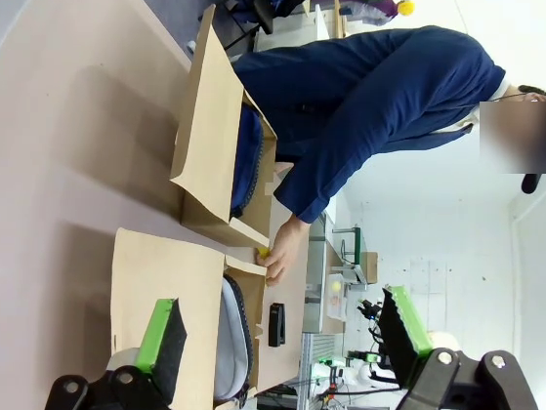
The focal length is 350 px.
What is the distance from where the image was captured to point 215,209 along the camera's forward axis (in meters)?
0.47

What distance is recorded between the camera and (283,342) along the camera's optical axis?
3.148ft

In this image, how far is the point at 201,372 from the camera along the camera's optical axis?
16.73 inches

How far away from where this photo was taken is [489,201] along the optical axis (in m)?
3.33

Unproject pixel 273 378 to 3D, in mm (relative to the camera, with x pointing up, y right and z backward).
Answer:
(-494, 2, -930)

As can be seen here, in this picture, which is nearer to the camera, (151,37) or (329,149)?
(151,37)

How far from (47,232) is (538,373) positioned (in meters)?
3.62

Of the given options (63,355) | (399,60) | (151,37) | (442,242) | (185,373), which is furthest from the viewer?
(442,242)

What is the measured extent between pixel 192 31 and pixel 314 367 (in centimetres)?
219.6

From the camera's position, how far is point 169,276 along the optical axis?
1.278ft

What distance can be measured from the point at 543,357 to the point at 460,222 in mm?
1680

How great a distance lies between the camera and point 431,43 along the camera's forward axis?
0.61 m

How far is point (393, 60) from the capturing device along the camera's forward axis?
62.7cm

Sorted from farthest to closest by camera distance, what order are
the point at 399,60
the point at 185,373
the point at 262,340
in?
the point at 262,340
the point at 399,60
the point at 185,373

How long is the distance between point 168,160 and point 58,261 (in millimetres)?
245

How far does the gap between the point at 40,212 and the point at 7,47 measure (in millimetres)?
173

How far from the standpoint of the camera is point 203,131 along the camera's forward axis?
1.385ft

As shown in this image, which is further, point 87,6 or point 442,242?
point 442,242

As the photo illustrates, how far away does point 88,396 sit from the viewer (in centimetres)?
8.1

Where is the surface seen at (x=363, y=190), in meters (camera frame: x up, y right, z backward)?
(0.152, 0.966, -3.687)

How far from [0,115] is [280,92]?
24.68 inches

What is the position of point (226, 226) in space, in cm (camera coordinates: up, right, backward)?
(-3.3, -7.1, -53.6)

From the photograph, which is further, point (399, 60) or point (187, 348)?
point (399, 60)
